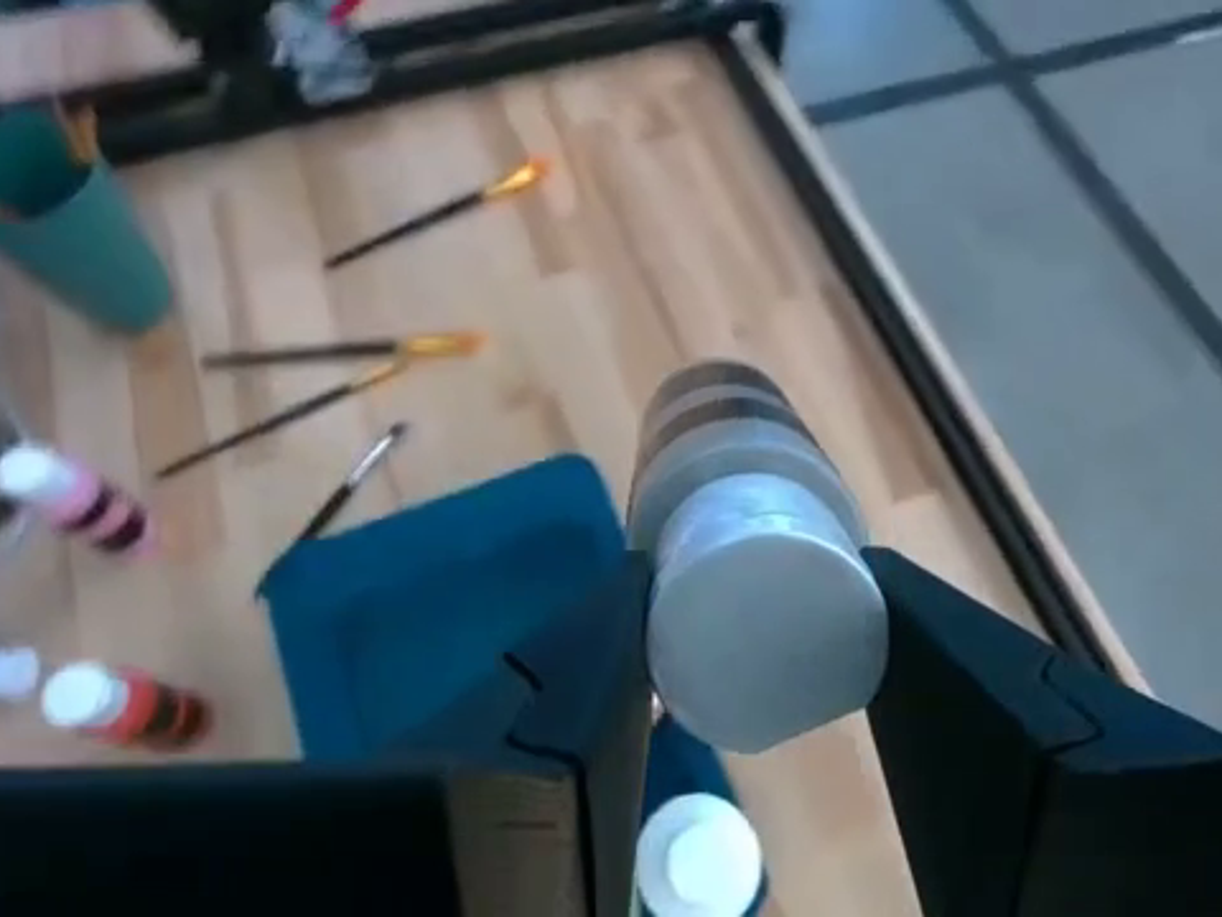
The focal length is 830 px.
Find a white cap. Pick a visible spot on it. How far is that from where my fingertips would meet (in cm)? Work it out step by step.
Where the fingertips would meet: pixel (774, 592), depth ≈ 10.9 cm
White cap: pixel (82, 696), depth ≈ 36.6 cm
Forward = object depth − fingertip depth = 36.6 − 10.9 = 25.7 cm
Right of the fingertips ≈ -28.3 cm
Down from the fingertips ≈ 9.1 cm
Total distance = √(forward² + right² + down²) = √(25.7² + (-28.3)² + 9.1²) = 39.3 cm
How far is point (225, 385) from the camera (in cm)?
54.6
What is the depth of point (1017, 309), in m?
1.684
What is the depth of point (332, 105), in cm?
64.5
